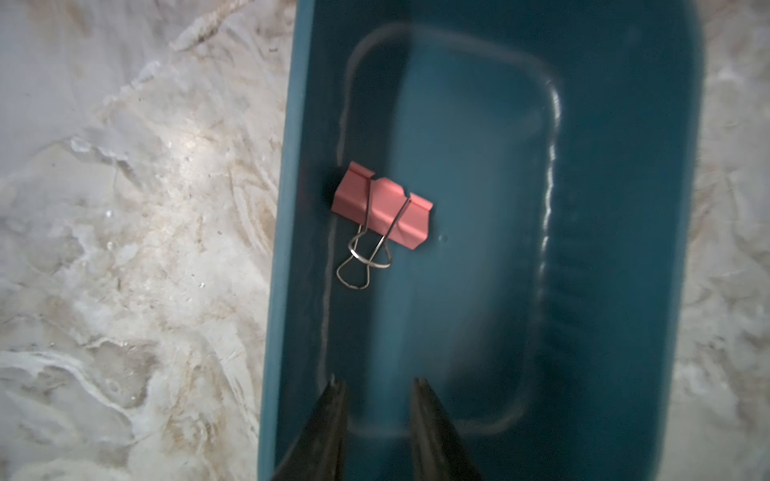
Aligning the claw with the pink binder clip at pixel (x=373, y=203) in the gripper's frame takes 4 mm to the left and 41 mm up.
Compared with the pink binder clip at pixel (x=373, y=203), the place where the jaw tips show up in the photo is lower.
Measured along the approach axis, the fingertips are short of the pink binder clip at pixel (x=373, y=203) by 69 mm.
